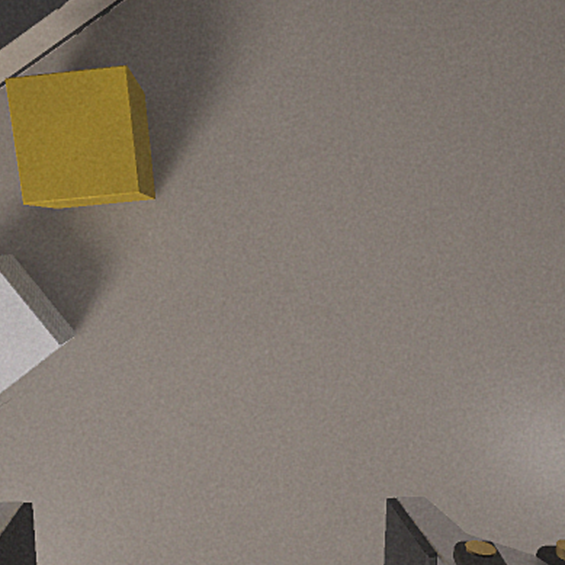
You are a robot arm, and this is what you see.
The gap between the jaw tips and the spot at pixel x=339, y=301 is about 0.146 meters.
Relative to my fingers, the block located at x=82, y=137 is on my left.
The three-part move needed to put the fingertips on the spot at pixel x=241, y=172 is 0.014 meters to the right, 0.089 meters up and 0.130 meters forward.
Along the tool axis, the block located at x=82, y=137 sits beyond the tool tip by 0.091 meters.
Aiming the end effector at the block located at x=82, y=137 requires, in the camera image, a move up.
